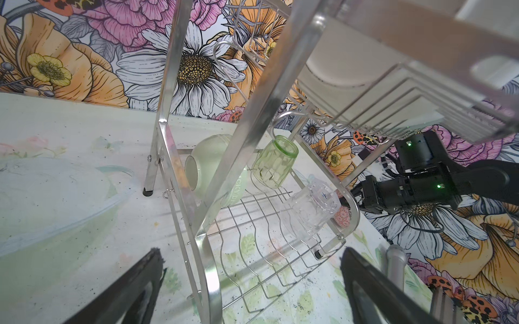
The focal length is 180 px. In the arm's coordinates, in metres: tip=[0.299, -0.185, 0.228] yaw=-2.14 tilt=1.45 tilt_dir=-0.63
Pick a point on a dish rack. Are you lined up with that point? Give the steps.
Dish rack: at (390, 20)
Spot straight below the gripper: below the picture
Error right in the picture ≈ -0.001 m
Error up in the picture ≈ 0.026 m
Picture right, in the arm's axes = (cos(yaw), sin(yaw)) = (cos(-2.14), sin(-2.14)) = (-0.539, -0.842)
Picture up, in the arm's axes = (-sin(yaw), cos(yaw)) = (0.842, -0.539)
Move = error right × picture right + error up × picture up = -0.001 × (-0.539, -0.842) + 0.026 × (0.842, -0.539) = (0.022, -0.013) m
Target = tip + move = (0.299, -0.185) + (0.022, -0.013) = (0.321, -0.198) m
Distance to move = √(0.022² + (-0.013)²) = 0.026 m
Lined up (within 0.02 m)? 0.026 ≥ 0.02, so no
